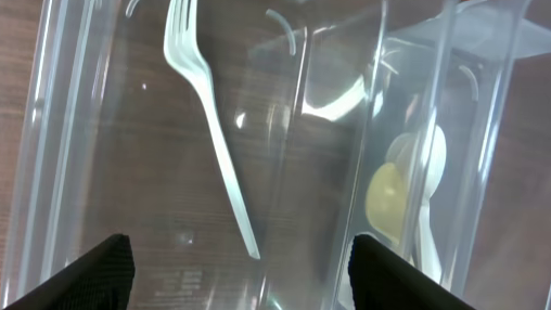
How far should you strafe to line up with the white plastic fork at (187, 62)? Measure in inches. left: 1.3 inches
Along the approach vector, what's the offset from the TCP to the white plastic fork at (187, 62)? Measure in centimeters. roughly 12.2 centimeters
